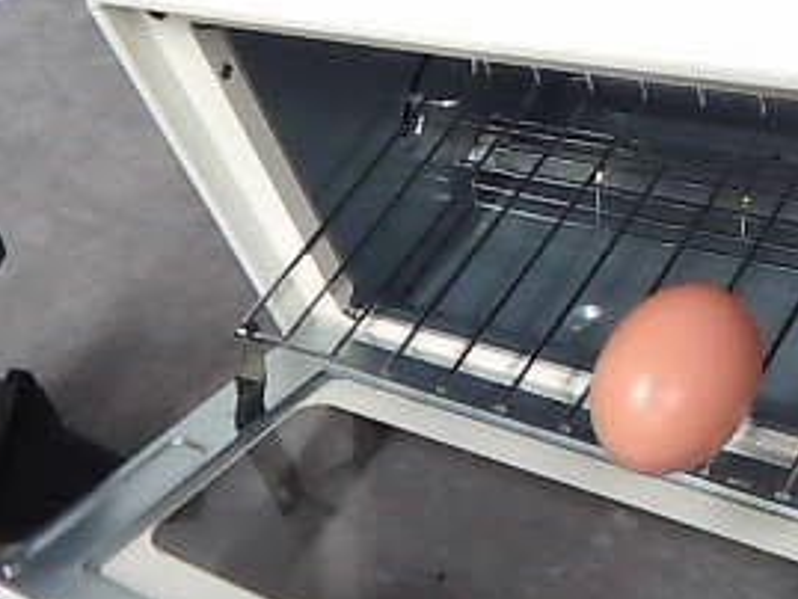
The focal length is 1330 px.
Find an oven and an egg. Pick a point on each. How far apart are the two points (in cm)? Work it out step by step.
Oven: pixel (591, 1), depth ≈ 33.4 cm
Egg: pixel (677, 372), depth ≈ 36.5 cm
Difference across the image ≈ 9.7 cm
Depth difference = 36.5 - 33.4 = 3.1 cm
Total distance = √(difference across the image² + depth difference²) = √(9.7² + 3.1²) = 10.2 cm
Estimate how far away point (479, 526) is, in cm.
49.2
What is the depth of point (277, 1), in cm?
38.4
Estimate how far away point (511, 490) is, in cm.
49.8
